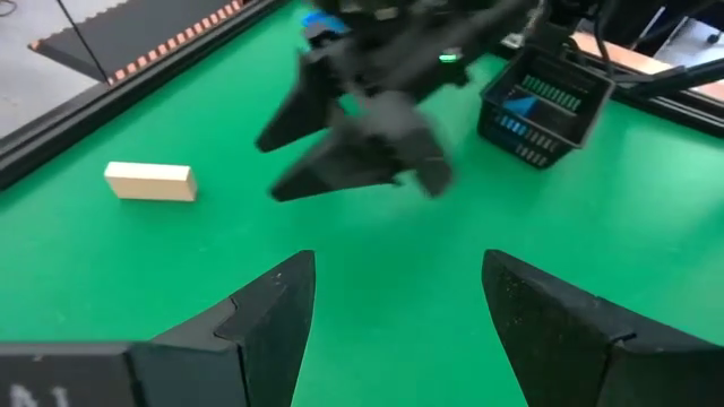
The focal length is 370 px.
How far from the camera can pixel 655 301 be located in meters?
0.318

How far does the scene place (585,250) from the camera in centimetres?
34.0

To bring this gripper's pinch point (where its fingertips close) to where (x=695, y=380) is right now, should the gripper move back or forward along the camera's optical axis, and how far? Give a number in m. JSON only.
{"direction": "back", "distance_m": 0.065}

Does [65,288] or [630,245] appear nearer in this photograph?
[65,288]

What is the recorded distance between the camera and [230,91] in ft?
1.327

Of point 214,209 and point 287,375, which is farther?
point 214,209

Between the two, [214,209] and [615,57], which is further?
[615,57]

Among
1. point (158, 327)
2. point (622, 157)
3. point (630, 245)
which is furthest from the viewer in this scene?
point (622, 157)

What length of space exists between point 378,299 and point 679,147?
443 millimetres

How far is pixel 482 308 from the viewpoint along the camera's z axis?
0.292 meters

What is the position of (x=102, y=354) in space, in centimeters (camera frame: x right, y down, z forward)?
(-2.5, 1.4, 3.5)

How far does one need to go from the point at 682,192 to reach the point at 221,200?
488 millimetres

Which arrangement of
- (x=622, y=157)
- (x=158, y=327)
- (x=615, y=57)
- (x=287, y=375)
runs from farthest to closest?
(x=615, y=57), (x=622, y=157), (x=158, y=327), (x=287, y=375)

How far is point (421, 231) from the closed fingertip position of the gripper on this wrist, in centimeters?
22.2

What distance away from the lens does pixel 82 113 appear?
0.335 meters

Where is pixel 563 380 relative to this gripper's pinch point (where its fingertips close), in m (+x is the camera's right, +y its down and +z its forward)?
(0.028, 0.014, -0.040)

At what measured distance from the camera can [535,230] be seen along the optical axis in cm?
34.7

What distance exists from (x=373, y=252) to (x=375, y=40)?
167 mm

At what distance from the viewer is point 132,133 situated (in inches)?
13.75

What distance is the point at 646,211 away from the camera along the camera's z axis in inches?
14.96

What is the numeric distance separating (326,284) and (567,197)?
266 mm

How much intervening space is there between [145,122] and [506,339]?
0.387 metres

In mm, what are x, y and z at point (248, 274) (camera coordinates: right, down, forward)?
(-90, 52, 283)

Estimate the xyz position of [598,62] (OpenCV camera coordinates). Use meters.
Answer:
(0.336, -0.207, 0.521)

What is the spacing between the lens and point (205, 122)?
0.372 meters

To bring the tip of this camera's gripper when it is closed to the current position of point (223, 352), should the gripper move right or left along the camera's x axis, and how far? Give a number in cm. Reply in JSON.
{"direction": "left", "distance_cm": 3.1}

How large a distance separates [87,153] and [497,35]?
0.354 metres
